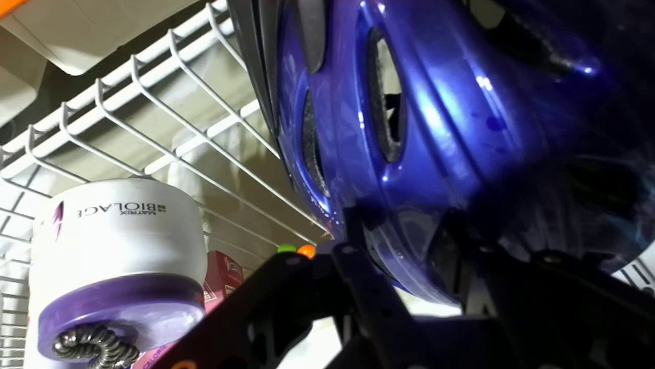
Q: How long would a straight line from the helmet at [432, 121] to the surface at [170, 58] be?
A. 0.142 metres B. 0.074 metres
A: A. 0.142 metres
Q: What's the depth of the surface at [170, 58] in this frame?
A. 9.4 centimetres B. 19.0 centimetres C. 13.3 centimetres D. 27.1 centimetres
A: B. 19.0 centimetres
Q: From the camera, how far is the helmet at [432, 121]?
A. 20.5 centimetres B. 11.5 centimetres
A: B. 11.5 centimetres
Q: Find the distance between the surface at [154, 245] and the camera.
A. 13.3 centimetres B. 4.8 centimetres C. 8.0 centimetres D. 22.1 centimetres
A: D. 22.1 centimetres
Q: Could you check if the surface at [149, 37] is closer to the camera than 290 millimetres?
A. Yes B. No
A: B. No
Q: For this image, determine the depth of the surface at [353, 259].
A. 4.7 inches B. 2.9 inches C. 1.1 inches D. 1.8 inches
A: A. 4.7 inches
